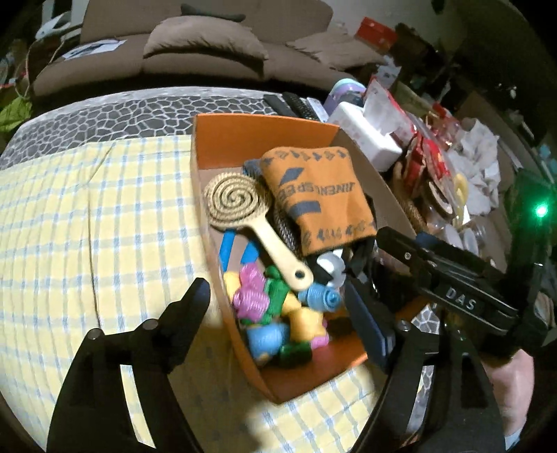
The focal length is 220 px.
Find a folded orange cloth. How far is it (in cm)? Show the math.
Position in the image: (320, 195)
Edges: (299, 147), (337, 247)
Size in pixels = √((337 - 299)² + (247 - 147)²) = 107 px
Physical size ≈ 12.7 cm
Distance = focal length × physical size / size in pixels = 220 × 12.7 / 107 = 26.1 cm
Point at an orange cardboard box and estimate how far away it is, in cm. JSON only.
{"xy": [257, 139], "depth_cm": 29.3}
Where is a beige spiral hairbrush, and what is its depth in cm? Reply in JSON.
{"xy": [236, 202], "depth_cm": 26.2}
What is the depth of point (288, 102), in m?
0.52
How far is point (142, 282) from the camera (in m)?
0.20
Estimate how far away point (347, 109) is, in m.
0.42
